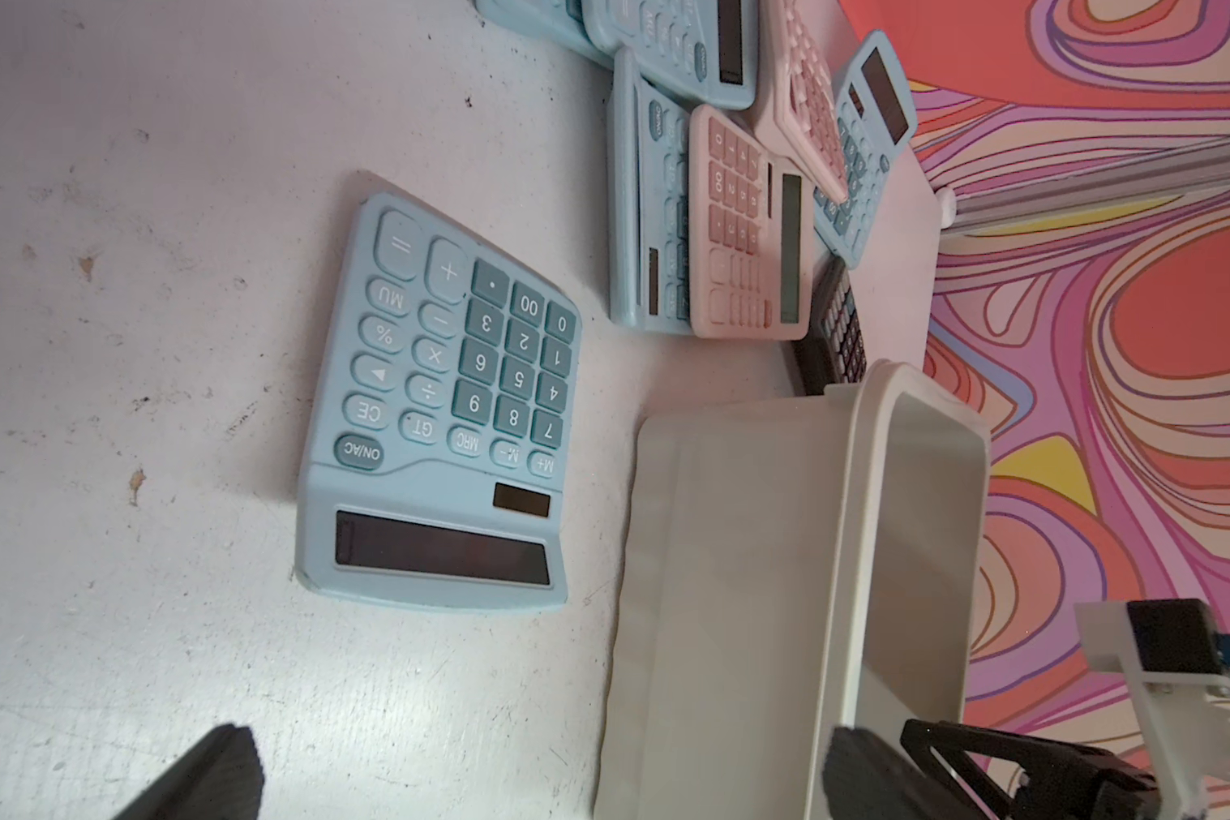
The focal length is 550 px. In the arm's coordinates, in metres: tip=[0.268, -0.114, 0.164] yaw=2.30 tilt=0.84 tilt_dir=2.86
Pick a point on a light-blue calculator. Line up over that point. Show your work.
Light-blue calculator: at (440, 397)
Where the gripper would land: (337, 603)
Gap right in the picture ≈ 0.049 m
Gap up in the picture ≈ 0.064 m
Picture right, in the arm's axes = (cos(yaw), sin(yaw)) = (cos(2.30), sin(2.30)) = (-0.666, 0.746)
Picture up, in the arm's axes = (-sin(yaw), cos(yaw)) = (-0.746, -0.666)
Move = gap right × picture right + gap up × picture up = 0.049 × (-0.666, 0.746) + 0.064 × (-0.746, -0.666) = (-0.080, -0.006) m
Target = tip + move = (0.268, -0.114) + (-0.080, -0.006) = (0.188, -0.120) m
Distance to move = √((-0.080)² + (-0.006)²) = 0.080 m
Lined up already (within 0.02 m)? 0.080 ≥ 0.02, so no
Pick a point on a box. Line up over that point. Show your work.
Box: at (716, 604)
Where the gripper would land: (337, 603)
Gap right in the picture ≈ 0.169 m
Gap up in the picture ≈ -0.030 m
Picture right, in the arm's axes = (cos(yaw), sin(yaw)) = (cos(2.30), sin(2.30)) = (-0.666, 0.746)
Picture up, in the arm's axes = (-sin(yaw), cos(yaw)) = (-0.746, -0.666)
Move = gap right × picture right + gap up × picture up = 0.169 × (-0.666, 0.746) + (-0.030) × (-0.746, -0.666) = (-0.090, 0.146) m
Target = tip + move = (0.268, -0.114) + (-0.090, 0.146) = (0.178, 0.032) m
Distance to move = √((-0.090)² + 0.146²) = 0.172 m
Lined up already (within 0.02 m)? 0.172 ≥ 0.02, so no
